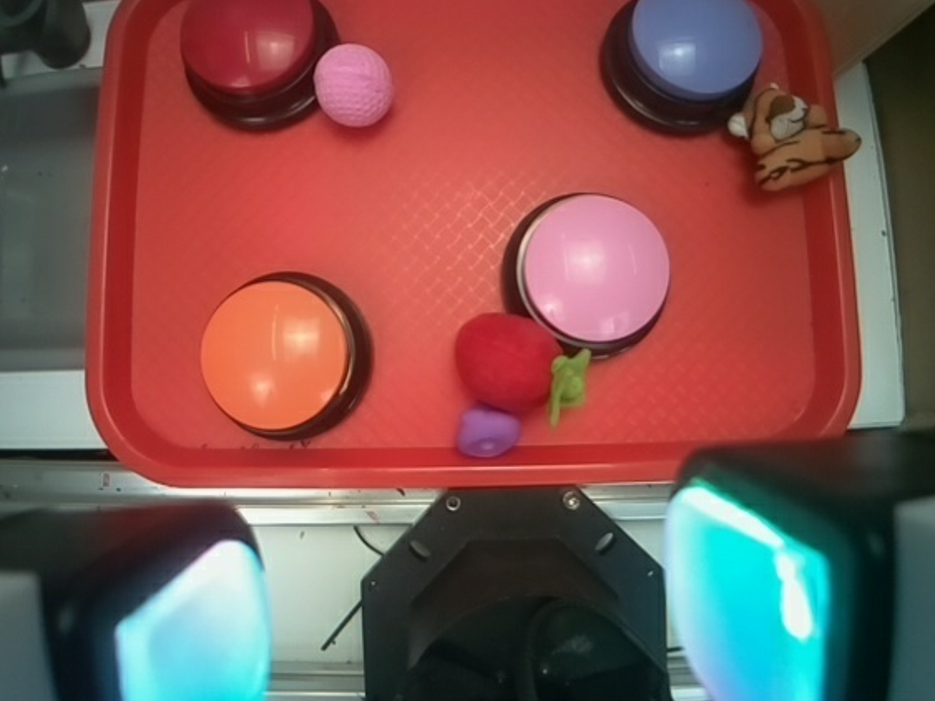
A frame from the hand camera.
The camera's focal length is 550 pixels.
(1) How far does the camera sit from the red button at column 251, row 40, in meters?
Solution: 0.266
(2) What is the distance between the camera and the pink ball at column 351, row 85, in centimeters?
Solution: 26.1
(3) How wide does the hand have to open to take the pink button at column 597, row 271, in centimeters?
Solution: 7.6
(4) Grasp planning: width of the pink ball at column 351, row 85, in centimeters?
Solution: 3.8
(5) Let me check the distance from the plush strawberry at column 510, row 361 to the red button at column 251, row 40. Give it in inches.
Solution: 8.1
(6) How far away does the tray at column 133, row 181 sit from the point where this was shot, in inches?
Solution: 11.4
